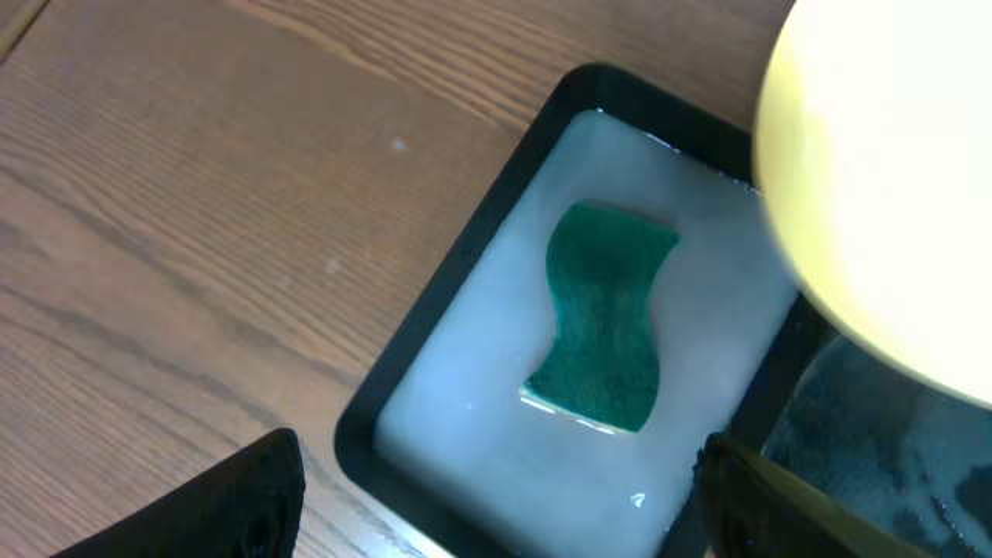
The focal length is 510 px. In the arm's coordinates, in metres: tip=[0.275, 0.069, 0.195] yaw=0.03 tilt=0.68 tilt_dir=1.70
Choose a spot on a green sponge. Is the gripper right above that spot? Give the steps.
Green sponge: pixel (594, 378)
Where the gripper would land: (526, 413)
Gap right in the image: about 0.037 m
Gap up in the image: about 0.019 m
Image right, in the arm's axes = (cos(yaw), sin(yaw)) = (cos(0.03), sin(0.03)) = (1.000, 0.030)
Image up, in the arm's axes = (-sin(yaw), cos(yaw)) = (-0.030, 1.000)
Move = gap right * image right + gap up * image up = 0.037 * (1.000, 0.030) + 0.019 * (-0.030, 1.000) = (0.036, 0.020) m
New position = tip + move = (0.275, 0.069) + (0.036, 0.020) = (0.311, 0.089) m
Distance to move = sqrt(0.036^2 + 0.020^2) = 0.041 m
Lined up (within 0.02 m)? 0.041 >= 0.02, so no
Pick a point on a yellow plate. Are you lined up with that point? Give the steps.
Yellow plate: pixel (873, 144)
Where the gripper would land: (526, 413)
Gap right in the image: about 0.122 m
Gap up in the image: about 0.094 m
Image right, in the arm's axes = (cos(yaw), sin(yaw)) = (cos(0.03), sin(0.03)) = (1.000, 0.030)
Image up, in the arm's axes = (-sin(yaw), cos(yaw)) = (-0.030, 1.000)
Move = gap right * image right + gap up * image up = 0.122 * (1.000, 0.030) + 0.094 * (-0.030, 1.000) = (0.119, 0.098) m
New position = tip + move = (0.275, 0.069) + (0.119, 0.098) = (0.394, 0.167) m
Distance to move = sqrt(0.119^2 + 0.098^2) = 0.154 m
Lined up (within 0.02 m)? 0.154 >= 0.02, so no
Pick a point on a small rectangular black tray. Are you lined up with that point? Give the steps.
Small rectangular black tray: pixel (597, 86)
Where the gripper would land: (526, 413)
Gap right in the image: about 0.043 m
Gap up in the image: about 0.189 m
Image right, in the arm's axes = (cos(yaw), sin(yaw)) = (cos(0.03), sin(0.03)) = (1.000, 0.030)
Image up, in the arm's axes = (-sin(yaw), cos(yaw)) = (-0.030, 1.000)
Move = gap right * image right + gap up * image up = 0.043 * (1.000, 0.030) + 0.189 * (-0.030, 1.000) = (0.037, 0.190) m
New position = tip + move = (0.275, 0.069) + (0.037, 0.190) = (0.312, 0.259) m
Distance to move = sqrt(0.037^2 + 0.190^2) = 0.194 m
Lined up (within 0.02 m)? 0.194 >= 0.02, so no
